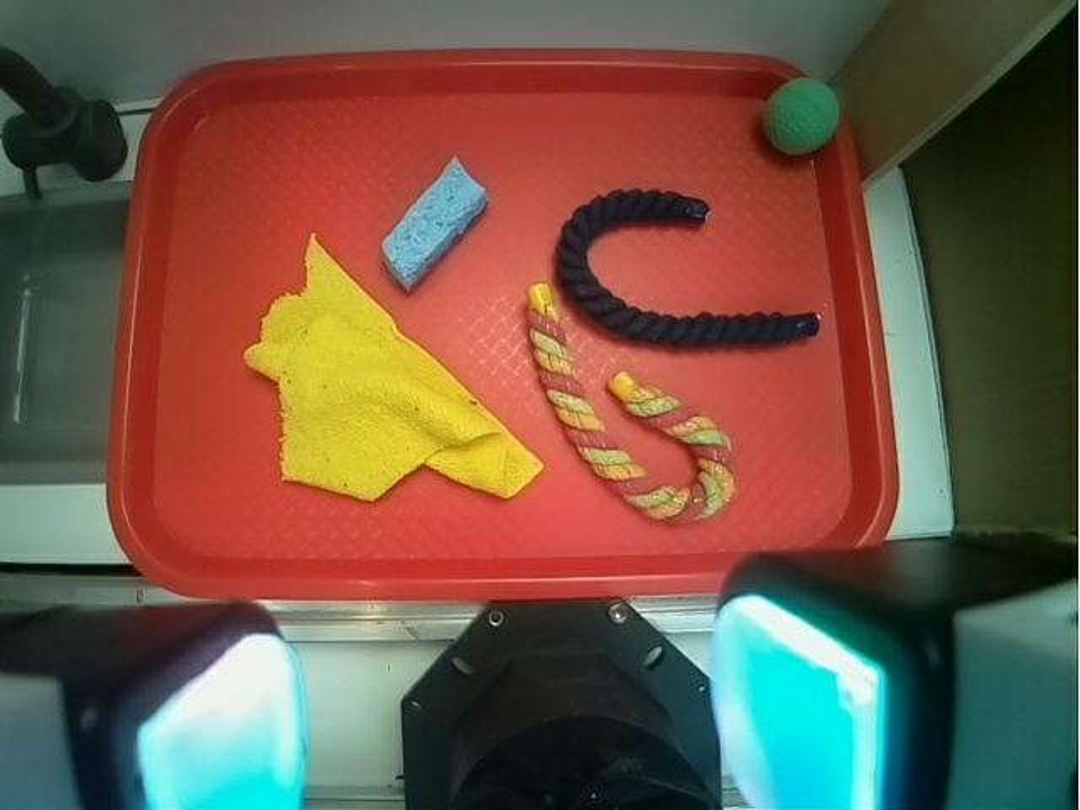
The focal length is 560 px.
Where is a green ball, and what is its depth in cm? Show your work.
Pixel: (802, 113)
Opposite edges: (801, 78), (801, 156)
Apparent size = 156 - 78 = 78 px
Actual size ≈ 4.0 cm
Depth = focal length × actual size / apparent size = 560 × 4.0 / 78 = 28.7 cm
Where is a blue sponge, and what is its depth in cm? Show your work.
Pixel: (434, 223)
Opposite edges: (390, 270), (473, 179)
Apparent size = √((473 - 390)² + (270 - 179)²) = 123 px
Actual size ≈ 6.5 cm
Depth = focal length × actual size / apparent size = 560 × 6.5 / 123 = 29.6 cm
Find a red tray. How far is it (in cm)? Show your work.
Pixel: (505, 556)
Opposite edges: (119, 335), (878, 314)
Apparent size = √((878 - 119)² + (335 - 314)²) = 759 px
Actual size ≈ 39.7 cm
Depth = focal length × actual size / apparent size = 560 × 39.7 / 759 = 29.3 cm
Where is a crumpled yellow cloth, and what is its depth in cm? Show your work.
Pixel: (373, 395)
Opposite edges: (298, 482), (427, 353)
Apparent size = √((427 - 298)² + (482 - 353)²) = 182 px
Actual size ≈ 9.1 cm
Depth = focal length × actual size / apparent size = 560 × 9.1 / 182 = 28.0 cm
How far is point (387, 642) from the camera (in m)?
0.273
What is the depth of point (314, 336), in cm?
28.3
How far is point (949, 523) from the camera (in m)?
0.296
